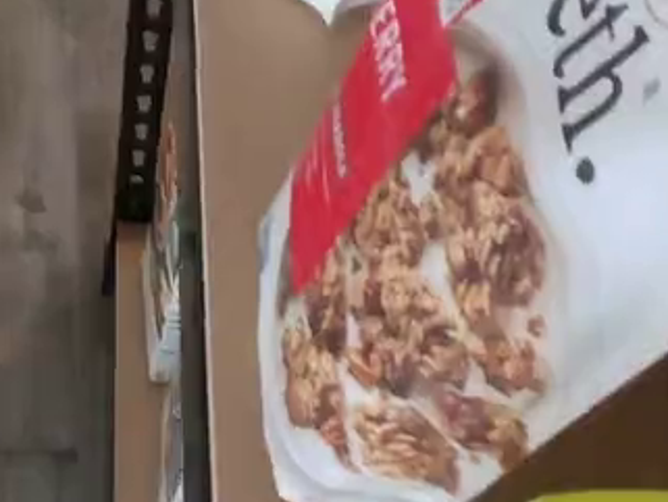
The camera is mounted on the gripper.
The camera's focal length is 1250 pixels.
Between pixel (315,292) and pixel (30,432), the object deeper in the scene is pixel (30,432).
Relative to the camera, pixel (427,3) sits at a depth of 29.1 cm.
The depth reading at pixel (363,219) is 29.8 cm.
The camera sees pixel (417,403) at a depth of 28.5 cm.
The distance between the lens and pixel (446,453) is 29.3 cm.
